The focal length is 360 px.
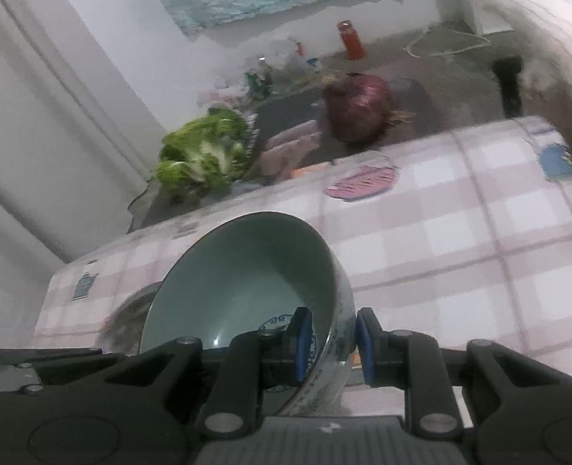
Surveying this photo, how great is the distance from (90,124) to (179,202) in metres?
1.236

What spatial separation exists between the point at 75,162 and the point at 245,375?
66.79 inches

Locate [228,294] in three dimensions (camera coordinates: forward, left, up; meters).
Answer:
(0.192, 0.031, -0.033)

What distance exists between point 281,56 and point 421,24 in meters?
0.742

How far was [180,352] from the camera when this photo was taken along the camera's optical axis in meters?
0.086

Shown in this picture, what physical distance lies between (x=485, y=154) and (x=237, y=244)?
0.252m

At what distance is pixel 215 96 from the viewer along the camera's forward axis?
176.3 centimetres

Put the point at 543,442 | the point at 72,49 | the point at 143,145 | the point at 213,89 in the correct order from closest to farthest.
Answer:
the point at 543,442, the point at 72,49, the point at 143,145, the point at 213,89

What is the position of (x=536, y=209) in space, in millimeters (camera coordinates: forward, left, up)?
(239, -197, 19)

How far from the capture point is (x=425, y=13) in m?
1.496

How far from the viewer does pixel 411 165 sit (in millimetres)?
337

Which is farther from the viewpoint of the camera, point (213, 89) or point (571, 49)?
point (213, 89)

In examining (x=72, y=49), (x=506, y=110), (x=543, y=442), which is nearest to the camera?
(x=543, y=442)

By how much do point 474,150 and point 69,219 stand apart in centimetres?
153.8

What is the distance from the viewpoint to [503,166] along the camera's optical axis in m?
0.281

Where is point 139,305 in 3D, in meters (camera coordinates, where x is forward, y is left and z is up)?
(0.311, 0.135, -0.066)

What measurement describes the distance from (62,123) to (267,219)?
1.656 m

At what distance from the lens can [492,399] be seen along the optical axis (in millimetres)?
60

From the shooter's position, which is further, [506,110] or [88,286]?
[506,110]

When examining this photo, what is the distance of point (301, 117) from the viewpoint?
1.969ft

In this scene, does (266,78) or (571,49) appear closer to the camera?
(571,49)

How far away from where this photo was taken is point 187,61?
1827 mm

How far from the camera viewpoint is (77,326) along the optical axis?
0.450m
